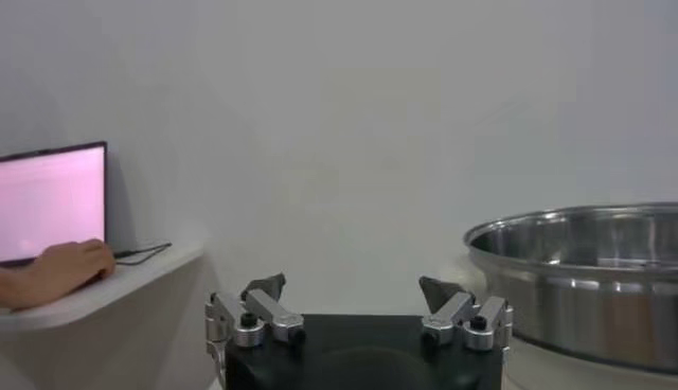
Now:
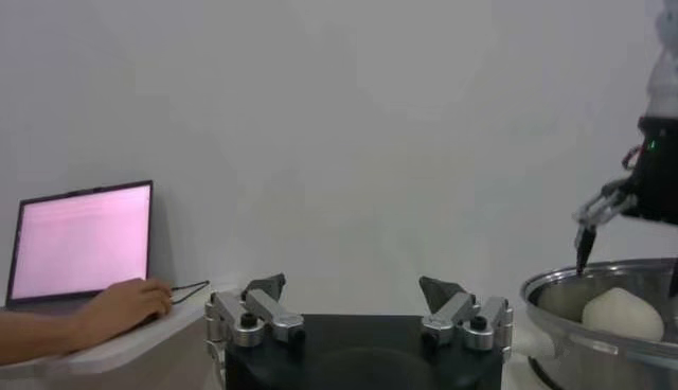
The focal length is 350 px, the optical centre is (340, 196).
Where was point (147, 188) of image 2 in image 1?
[101, 149]
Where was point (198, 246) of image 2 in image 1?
[158, 208]
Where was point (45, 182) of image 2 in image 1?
out of view
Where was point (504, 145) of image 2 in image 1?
[459, 104]
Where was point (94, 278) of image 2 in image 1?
[47, 241]
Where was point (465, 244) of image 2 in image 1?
[421, 201]
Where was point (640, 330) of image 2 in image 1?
hidden
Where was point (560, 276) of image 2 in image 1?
[503, 224]
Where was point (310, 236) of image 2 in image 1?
[271, 196]
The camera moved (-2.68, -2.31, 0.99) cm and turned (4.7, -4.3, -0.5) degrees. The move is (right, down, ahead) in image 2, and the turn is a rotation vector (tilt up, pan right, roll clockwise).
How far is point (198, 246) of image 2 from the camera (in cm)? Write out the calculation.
In image 1: (158, 208)
Lens distortion: small
With the camera's turn undone = (158, 208) rotated by (-4.7, 4.3, 0.5) degrees = (189, 235)
Disparity in y = 235 - 246 = -11 px
Pixels from centre = 235 - 196 = 39 px
Depth = (focal length * move down - pixels from centre * move ahead) / disparity = (350 * (-2.31) - 39 * 0.99) / (-11) = (-808.5 - 38.61) / (-11) = -847.11 / (-11) = 77.0 cm
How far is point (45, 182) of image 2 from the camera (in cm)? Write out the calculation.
In image 1: out of view, so can't triangulate
Depth by eye ~ 82.3 cm
